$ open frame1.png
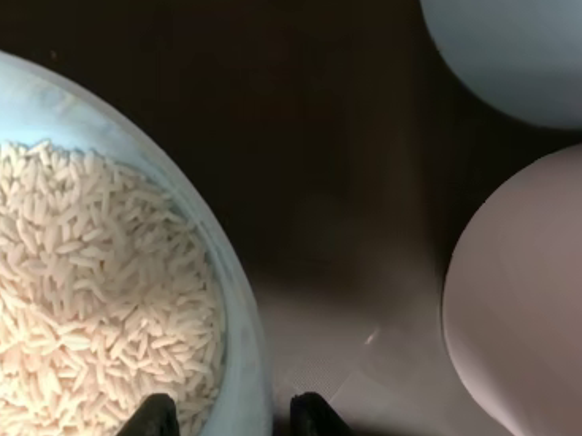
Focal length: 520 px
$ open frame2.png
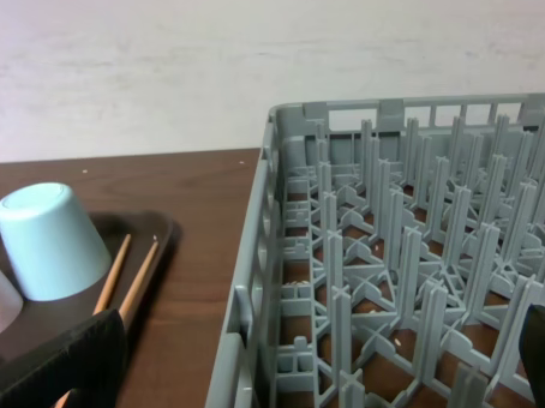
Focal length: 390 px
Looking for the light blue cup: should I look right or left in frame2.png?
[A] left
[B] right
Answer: [A]
